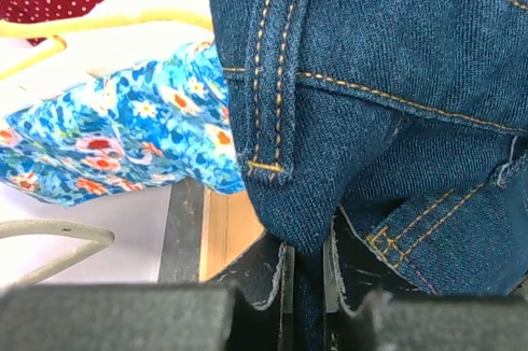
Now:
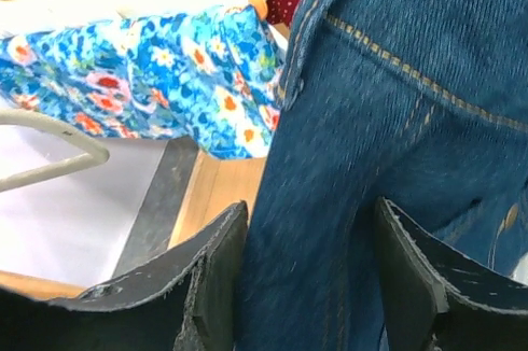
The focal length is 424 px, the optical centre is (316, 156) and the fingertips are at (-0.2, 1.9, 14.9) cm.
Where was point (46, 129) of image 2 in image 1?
[43, 231]
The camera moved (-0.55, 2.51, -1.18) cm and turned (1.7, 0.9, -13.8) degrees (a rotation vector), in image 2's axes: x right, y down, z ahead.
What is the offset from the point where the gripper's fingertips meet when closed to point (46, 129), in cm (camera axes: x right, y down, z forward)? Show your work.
In image 1: (43, 231)
Lens distortion: small
Without the rotation = (43, 231) rotated by (-1.7, -0.9, 13.8) degrees = (21, 176)
Shift in y = 176 - 129 = 47 px
Pixels from centre = 176 - 156 = 20 px
Depth = (focal length * move down - pixels from centre * move ahead) / shift = (424 * 2.51 - 20 * (-1.18)) / 47 = (1064.24 - (-23.6)) / 47 = 1087.84 / 47 = 23.1 cm
Right of the camera: about -14.9 cm
Down from the camera: about -1.5 cm
Offset = (right, down, depth) - fingertips = (-14.9, -1.5, 23.1) - (-0.2, 1.9, 14.9) = (-14.7, -3.4, 8.2) cm
Between the fingers? no
